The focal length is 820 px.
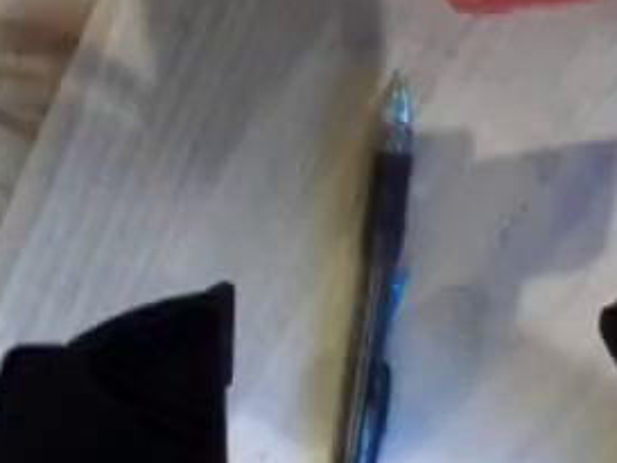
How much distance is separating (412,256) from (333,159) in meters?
0.04

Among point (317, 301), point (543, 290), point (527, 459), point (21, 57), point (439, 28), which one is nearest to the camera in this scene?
point (21, 57)

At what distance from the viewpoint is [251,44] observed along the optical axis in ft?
0.70

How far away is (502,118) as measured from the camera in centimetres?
24.2

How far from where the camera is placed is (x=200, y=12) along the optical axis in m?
0.21

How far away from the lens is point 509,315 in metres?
0.27

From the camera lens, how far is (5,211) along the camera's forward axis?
215 millimetres

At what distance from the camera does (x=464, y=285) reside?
263 millimetres

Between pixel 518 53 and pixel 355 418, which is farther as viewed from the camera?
pixel 355 418

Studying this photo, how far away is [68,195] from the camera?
0.22 metres

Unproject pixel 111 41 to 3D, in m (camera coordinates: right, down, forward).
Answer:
(-0.049, -0.047, 0.205)

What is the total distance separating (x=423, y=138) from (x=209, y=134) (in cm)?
6.2

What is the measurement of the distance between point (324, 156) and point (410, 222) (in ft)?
0.12

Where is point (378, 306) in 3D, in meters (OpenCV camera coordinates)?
(0.021, 0.022, 0.247)

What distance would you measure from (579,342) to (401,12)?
13.3 cm

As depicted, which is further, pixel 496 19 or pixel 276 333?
pixel 276 333

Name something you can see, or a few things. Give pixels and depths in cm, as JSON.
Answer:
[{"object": "dark pen", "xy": [371, 315], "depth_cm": 24.8}]

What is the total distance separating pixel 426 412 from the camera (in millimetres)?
282
